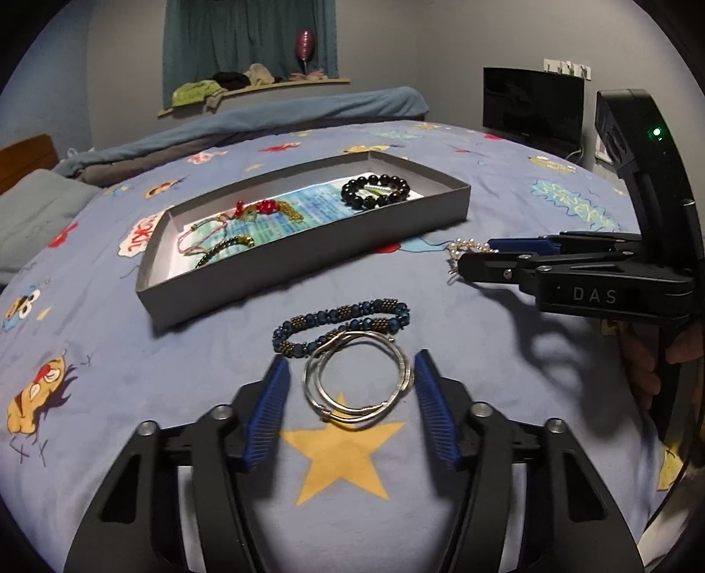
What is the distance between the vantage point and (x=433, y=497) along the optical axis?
0.257 feet

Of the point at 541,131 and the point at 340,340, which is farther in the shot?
the point at 541,131

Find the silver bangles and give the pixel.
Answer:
(357, 382)

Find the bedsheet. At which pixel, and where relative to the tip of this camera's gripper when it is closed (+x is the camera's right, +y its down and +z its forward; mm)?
[506,334], offset (85, -11, 0)

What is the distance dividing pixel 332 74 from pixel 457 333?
252.3 cm

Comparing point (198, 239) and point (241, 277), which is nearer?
point (241, 277)

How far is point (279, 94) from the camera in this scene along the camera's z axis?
175.6 centimetres

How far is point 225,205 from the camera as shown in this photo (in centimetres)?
30.5

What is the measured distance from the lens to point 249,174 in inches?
18.40

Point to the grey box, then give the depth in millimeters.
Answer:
[307,247], 183 millimeters

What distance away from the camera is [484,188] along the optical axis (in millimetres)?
315

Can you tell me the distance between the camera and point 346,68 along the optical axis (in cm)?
177.7

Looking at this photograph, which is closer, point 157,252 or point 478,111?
point 157,252

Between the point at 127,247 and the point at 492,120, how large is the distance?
1917 millimetres

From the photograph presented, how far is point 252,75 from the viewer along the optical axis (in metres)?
1.690

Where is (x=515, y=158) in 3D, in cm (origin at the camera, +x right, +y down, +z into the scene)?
(38.1, -30.8, 49.4)

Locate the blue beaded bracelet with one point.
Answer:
[341, 322]

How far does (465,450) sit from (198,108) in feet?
7.967

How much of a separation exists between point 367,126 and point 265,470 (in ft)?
3.540

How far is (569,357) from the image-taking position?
111 mm

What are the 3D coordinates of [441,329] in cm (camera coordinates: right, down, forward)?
(4.9, 2.1, 14.2)
